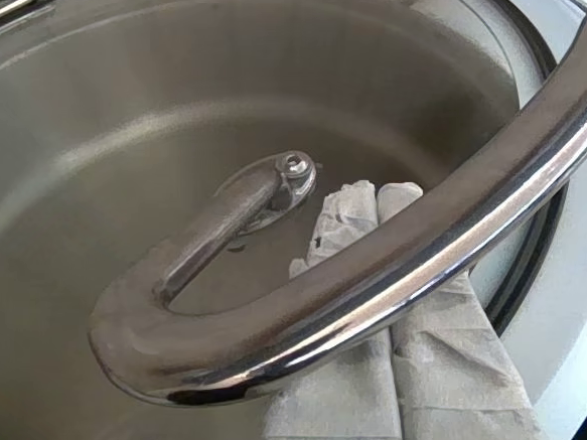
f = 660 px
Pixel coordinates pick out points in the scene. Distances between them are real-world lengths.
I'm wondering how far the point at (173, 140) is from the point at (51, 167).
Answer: around 6.7 cm
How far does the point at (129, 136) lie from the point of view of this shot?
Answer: around 37.2 cm
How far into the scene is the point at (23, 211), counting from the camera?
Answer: around 35.4 cm
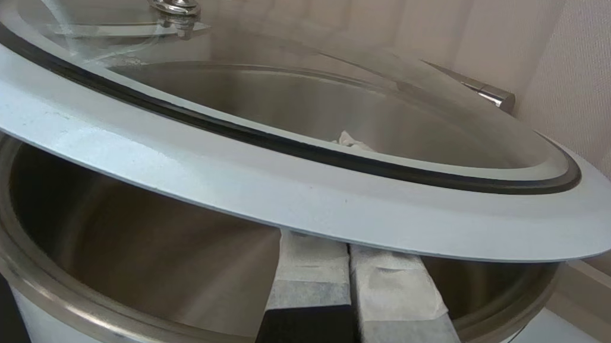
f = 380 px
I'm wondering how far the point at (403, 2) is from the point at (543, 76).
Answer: around 16.4 cm
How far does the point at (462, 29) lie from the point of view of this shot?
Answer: around 36.3 cm
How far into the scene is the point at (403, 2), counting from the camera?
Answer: around 40.5 cm
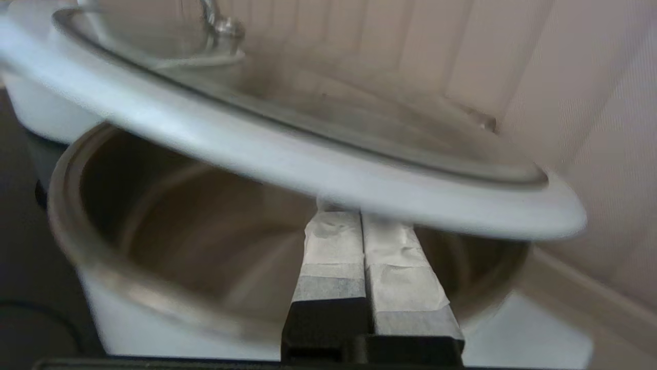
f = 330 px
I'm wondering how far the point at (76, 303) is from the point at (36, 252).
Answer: around 7.3 cm
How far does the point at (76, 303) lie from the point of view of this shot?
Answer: around 23.3 cm
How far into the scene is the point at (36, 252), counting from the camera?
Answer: around 26.6 cm
